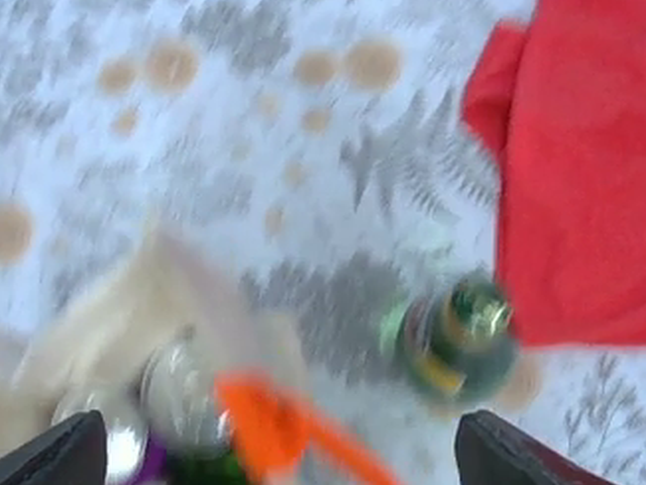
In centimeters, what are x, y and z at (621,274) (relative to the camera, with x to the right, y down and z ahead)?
(18.6, 2.1, 49.4)

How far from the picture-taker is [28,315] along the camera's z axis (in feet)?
1.766

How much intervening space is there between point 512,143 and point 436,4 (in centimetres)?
13.1

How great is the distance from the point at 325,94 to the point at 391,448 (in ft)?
0.826

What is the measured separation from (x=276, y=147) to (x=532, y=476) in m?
0.464

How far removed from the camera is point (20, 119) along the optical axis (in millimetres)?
583

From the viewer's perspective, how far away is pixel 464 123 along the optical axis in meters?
0.549

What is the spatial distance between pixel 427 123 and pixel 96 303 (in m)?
0.333

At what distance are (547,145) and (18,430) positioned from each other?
35.8cm

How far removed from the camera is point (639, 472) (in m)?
0.474

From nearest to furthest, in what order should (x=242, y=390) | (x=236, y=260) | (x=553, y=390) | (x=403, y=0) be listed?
1. (x=242, y=390)
2. (x=553, y=390)
3. (x=236, y=260)
4. (x=403, y=0)

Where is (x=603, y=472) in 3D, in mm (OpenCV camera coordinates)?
(174, 143, 475)

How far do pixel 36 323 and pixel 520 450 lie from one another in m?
0.477

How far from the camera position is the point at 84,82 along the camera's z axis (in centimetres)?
58.7

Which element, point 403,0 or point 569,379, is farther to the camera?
point 403,0

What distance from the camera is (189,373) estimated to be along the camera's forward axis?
14.31 inches

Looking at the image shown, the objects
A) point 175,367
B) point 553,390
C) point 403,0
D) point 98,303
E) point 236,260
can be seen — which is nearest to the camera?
point 98,303

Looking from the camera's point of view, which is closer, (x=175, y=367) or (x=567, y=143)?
(x=175, y=367)

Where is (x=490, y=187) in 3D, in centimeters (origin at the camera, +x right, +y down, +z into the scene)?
(11.2, -3.6, 53.5)

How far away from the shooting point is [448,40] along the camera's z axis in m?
0.569

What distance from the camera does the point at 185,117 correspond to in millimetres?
571

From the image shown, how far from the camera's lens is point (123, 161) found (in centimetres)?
56.6

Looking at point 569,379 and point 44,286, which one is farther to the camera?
point 44,286
